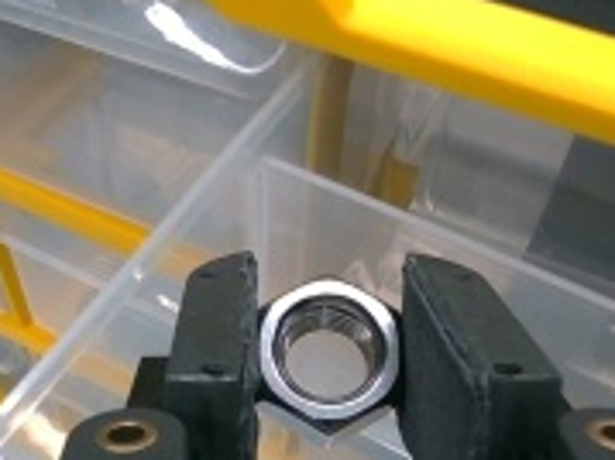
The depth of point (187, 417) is 7.5 centimetres.
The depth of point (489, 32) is 12.4 centimetres.
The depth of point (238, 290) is 9.3 centimetres.
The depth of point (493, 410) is 7.3 centimetres.
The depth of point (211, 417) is 7.5 centimetres.
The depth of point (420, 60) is 12.5 centimetres.
